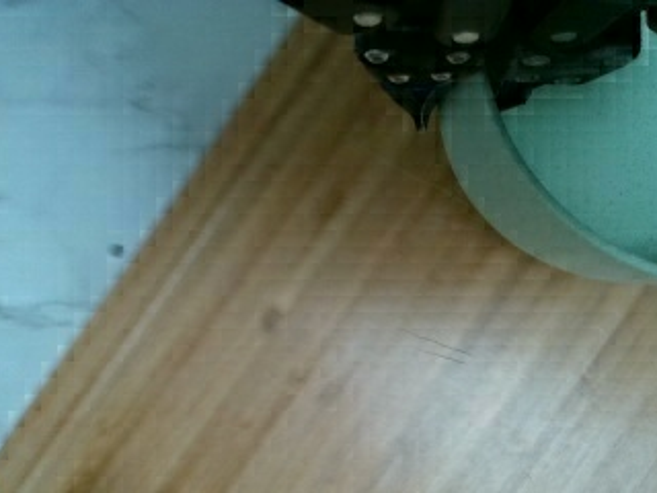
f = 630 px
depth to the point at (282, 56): 26.3 cm
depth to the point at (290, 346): 25.2 cm
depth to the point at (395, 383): 24.5 cm
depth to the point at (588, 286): 23.8 cm
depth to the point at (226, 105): 28.2 cm
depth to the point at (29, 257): 28.9 cm
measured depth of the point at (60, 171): 29.1 cm
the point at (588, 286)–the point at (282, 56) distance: 15.1 cm
